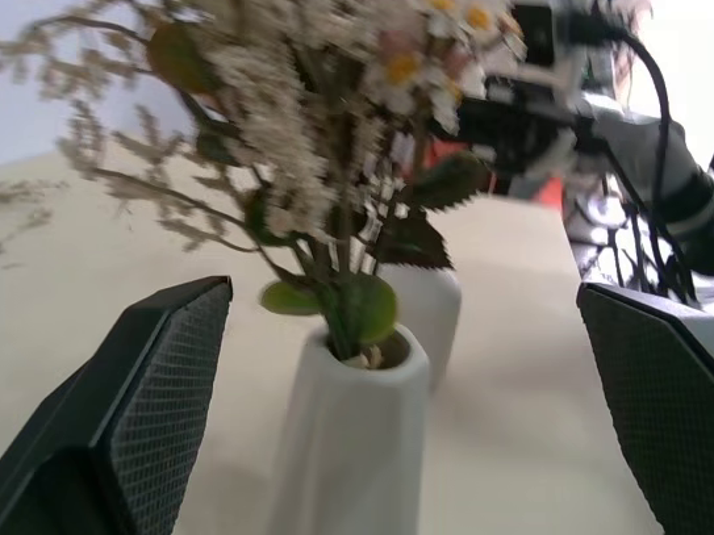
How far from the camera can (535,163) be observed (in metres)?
0.329

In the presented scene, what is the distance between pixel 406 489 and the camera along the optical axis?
7.65 inches

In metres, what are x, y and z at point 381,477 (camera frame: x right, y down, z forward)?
(0.009, 0.076, 0.187)

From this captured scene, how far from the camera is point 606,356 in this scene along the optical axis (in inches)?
3.57

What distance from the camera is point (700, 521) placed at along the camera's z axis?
0.065 metres

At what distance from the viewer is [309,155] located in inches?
4.85

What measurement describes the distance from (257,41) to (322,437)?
126 mm

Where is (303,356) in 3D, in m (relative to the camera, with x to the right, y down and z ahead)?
(-0.019, 0.032, 0.185)

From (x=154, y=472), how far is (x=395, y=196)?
0.344 feet

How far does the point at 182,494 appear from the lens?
7.8cm

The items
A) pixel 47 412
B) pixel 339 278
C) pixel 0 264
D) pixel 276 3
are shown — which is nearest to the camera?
pixel 47 412

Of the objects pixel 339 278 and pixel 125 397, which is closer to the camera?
pixel 125 397

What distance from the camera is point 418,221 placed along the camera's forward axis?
0.164m

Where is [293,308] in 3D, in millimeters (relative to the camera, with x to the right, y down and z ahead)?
(-20, 13, 170)

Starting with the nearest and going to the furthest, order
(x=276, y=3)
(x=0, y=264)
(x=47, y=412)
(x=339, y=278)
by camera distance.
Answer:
(x=47, y=412) → (x=276, y=3) → (x=339, y=278) → (x=0, y=264)

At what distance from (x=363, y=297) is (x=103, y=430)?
4.49 inches

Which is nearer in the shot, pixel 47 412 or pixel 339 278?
pixel 47 412

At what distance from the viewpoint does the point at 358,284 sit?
0.544 feet

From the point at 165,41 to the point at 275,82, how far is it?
28 mm

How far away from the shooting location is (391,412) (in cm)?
17.3

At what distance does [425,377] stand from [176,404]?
121 mm

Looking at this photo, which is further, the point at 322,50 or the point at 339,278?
the point at 339,278
